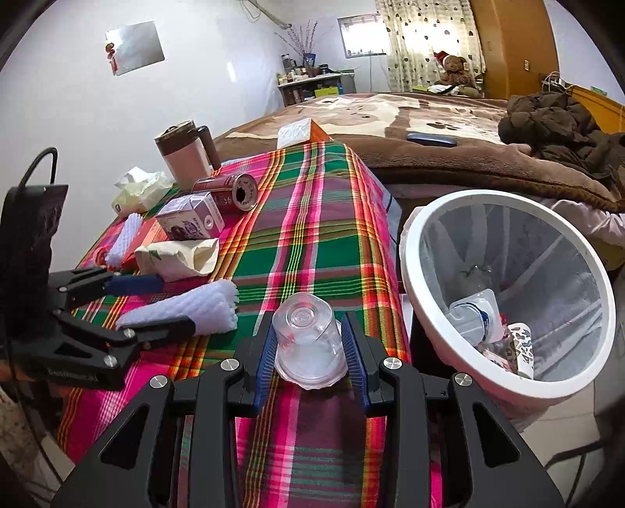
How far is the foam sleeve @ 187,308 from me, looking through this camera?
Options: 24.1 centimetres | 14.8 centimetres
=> 14.8 centimetres
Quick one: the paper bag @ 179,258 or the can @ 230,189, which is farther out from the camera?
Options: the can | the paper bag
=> the can
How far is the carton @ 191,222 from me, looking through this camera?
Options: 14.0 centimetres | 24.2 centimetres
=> 24.2 centimetres
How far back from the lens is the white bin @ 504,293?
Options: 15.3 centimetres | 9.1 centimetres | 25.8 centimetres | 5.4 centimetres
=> 25.8 centimetres
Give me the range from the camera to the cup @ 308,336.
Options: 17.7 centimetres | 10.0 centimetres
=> 10.0 centimetres
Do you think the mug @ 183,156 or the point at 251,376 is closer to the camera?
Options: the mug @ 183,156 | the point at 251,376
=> the point at 251,376
